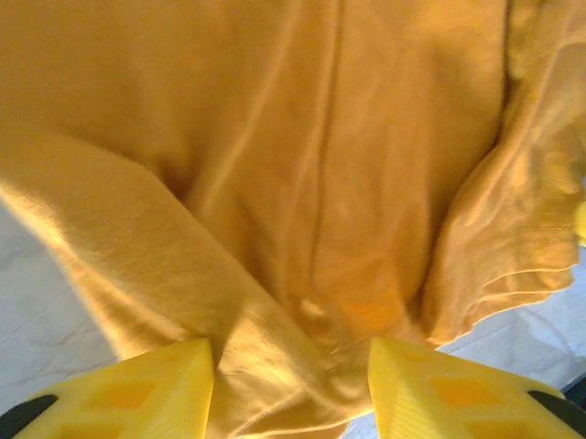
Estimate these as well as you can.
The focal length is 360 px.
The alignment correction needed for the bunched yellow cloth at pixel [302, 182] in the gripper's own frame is 0.004 meters right and 0.037 meters up.
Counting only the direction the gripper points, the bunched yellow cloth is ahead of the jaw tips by 0.029 meters.
